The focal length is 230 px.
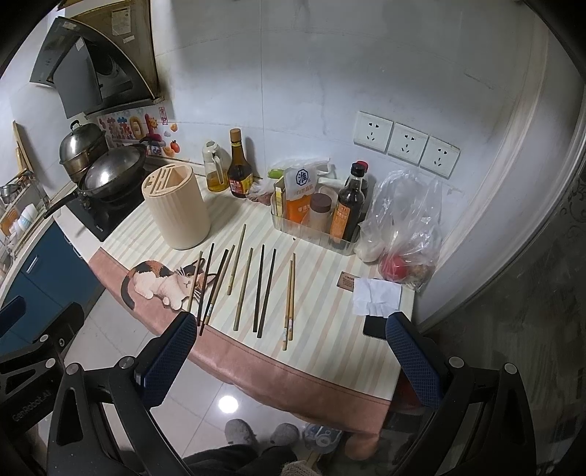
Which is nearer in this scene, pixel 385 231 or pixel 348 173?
pixel 385 231

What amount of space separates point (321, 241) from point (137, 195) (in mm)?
755

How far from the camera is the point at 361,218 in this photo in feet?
1.879

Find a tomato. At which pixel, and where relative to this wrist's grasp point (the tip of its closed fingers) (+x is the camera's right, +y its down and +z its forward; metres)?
[394,269], offset (0.250, 0.013, 0.382)

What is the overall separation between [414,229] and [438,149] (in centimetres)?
20.9

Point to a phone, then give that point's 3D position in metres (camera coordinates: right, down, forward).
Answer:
(375, 326), at (0.196, 0.179, 0.477)

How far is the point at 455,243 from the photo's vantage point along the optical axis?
442 mm

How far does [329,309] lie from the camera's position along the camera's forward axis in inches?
20.15

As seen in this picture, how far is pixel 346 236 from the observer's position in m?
0.576

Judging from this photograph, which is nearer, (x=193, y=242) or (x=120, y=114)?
(x=193, y=242)

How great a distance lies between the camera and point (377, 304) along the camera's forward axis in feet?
1.667

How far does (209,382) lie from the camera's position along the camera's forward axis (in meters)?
1.023

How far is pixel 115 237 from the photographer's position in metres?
0.624

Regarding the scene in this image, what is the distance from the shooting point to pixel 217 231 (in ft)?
2.133

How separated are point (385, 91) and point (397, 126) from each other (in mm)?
89

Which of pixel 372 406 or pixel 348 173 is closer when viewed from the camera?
pixel 372 406

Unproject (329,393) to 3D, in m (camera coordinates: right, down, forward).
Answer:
(0.079, 0.297, 0.391)

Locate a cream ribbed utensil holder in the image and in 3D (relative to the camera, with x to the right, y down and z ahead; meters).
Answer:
(178, 207), at (-0.275, -0.102, 0.494)

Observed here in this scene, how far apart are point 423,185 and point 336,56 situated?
356 millimetres

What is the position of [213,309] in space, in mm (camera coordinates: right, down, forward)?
(-185, 142, 500)
